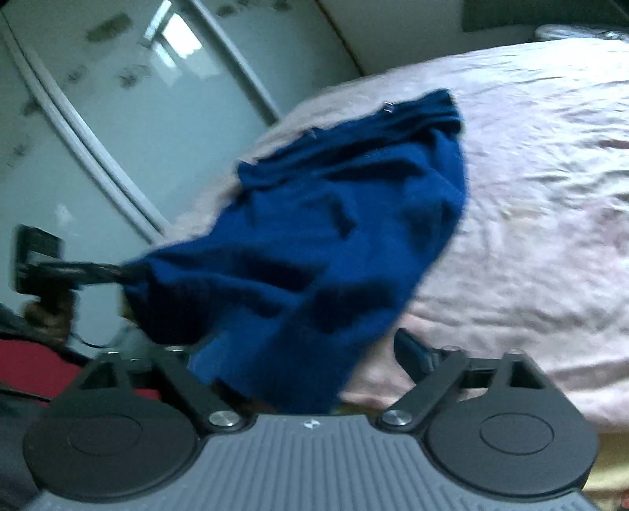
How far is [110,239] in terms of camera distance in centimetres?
83.0

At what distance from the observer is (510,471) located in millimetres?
34

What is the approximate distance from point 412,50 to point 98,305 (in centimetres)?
194.8

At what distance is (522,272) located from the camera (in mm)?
139

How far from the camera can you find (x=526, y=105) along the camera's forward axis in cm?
28.2

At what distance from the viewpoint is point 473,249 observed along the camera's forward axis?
171 millimetres

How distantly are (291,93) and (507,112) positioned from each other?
1.23 m

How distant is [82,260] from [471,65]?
4.253 feet

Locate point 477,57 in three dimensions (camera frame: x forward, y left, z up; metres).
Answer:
(0.544, -0.437, 0.549)

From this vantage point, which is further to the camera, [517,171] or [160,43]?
[160,43]

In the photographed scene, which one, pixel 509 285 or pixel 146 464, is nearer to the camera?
pixel 146 464

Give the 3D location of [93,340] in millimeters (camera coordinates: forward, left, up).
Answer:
(794, 777, -272)

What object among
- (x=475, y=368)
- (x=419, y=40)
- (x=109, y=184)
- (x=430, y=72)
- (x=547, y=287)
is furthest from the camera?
(x=419, y=40)

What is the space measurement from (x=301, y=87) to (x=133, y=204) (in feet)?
3.29

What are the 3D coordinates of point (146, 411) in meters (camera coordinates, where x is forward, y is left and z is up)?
(0.052, 0.038, -0.033)

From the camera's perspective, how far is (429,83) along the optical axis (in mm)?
529

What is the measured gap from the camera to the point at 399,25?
1.18 metres

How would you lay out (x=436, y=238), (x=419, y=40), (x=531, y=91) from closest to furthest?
1. (x=436, y=238)
2. (x=531, y=91)
3. (x=419, y=40)

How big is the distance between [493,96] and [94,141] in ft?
3.65

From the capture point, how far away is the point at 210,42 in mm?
955

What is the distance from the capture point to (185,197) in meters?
1.02

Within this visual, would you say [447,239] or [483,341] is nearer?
[483,341]

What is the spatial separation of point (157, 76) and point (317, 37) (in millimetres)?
988
